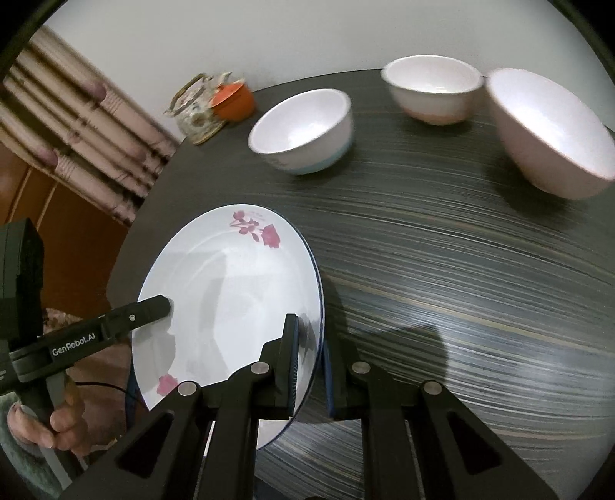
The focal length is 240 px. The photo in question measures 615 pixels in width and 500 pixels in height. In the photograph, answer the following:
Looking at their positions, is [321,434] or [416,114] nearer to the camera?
[321,434]

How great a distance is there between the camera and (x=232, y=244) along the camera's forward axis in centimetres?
17.6

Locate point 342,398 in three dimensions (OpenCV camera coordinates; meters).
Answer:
(0.011, 0.043, 0.065)

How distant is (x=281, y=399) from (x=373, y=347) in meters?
0.115

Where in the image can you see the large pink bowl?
[554,135]

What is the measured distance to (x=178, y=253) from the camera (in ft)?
0.611

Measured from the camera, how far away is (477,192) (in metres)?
0.167

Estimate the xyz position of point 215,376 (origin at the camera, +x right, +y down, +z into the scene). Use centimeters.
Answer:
(-7.2, 9.2, 16.1)

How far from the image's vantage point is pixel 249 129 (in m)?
0.364

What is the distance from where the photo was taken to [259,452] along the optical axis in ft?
0.528

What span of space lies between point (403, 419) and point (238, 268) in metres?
0.156

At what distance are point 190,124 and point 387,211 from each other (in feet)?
1.429

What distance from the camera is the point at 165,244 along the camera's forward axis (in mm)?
343

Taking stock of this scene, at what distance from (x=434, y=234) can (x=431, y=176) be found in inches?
2.46

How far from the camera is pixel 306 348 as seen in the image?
11.1 centimetres

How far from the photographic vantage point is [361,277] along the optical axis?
188 mm

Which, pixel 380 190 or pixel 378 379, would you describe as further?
pixel 380 190

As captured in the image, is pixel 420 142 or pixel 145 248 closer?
pixel 420 142
